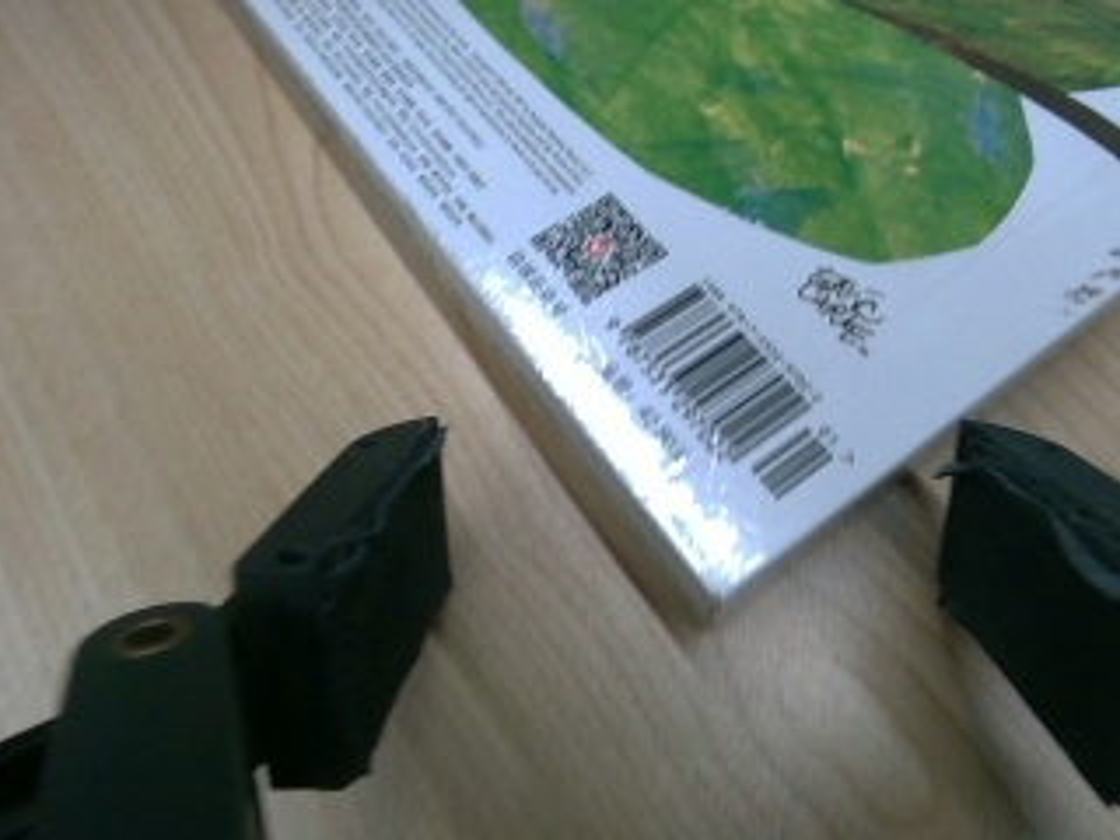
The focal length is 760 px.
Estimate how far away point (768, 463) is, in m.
0.100
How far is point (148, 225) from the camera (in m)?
0.129
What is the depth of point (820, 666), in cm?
10.0
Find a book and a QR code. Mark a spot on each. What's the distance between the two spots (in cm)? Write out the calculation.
Book: at (768, 215), depth: about 11.4 cm
QR code: at (596, 246), depth: about 11.3 cm
Difference across the image: about 2.6 cm
Depth difference = 11.4 - 11.3 = 0.1 cm
Total distance = sqrt(difference across the image^2 + depth difference^2) = sqrt(2.6^2 + 0.1^2) = 2.6 cm
